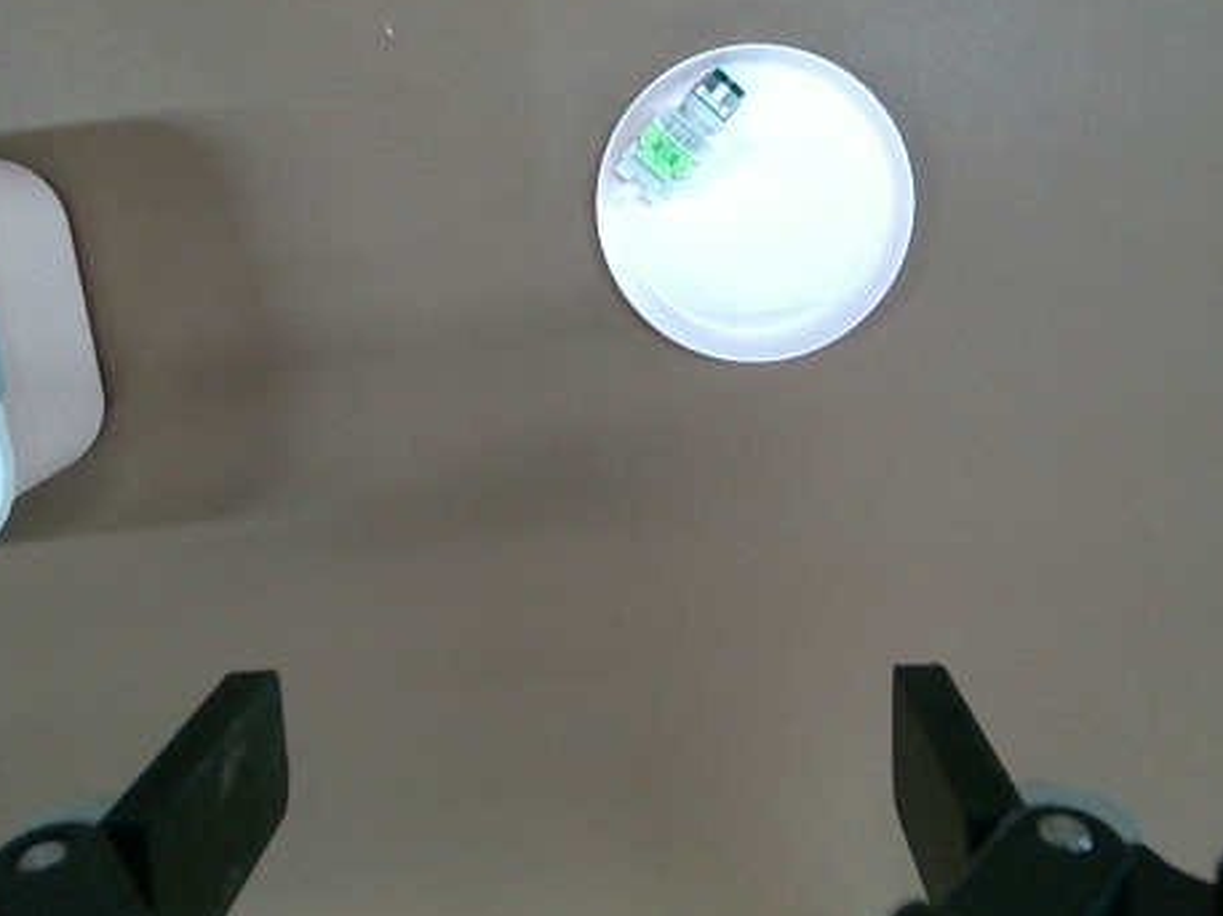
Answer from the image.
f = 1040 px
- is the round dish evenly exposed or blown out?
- overexposed, center looks blown out
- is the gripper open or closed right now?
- It's open, with the two fingers spread wide apart.
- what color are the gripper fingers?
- black / very dark
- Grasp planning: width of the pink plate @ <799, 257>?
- Around 18.4cm across.
